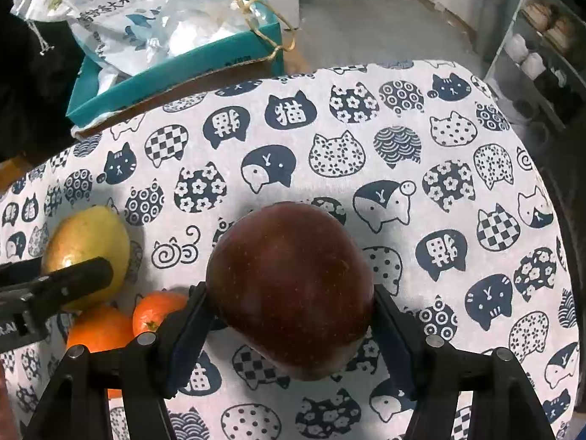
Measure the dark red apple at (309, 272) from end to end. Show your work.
Physical span ≈ 5.9 cm
Edge pixels: (247, 340), (347, 231)
Span in the image = √((347 − 247)² + (340 − 231)²) = 148 px
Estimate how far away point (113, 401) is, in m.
0.135
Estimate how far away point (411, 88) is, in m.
0.191
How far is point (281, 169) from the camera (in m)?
0.187
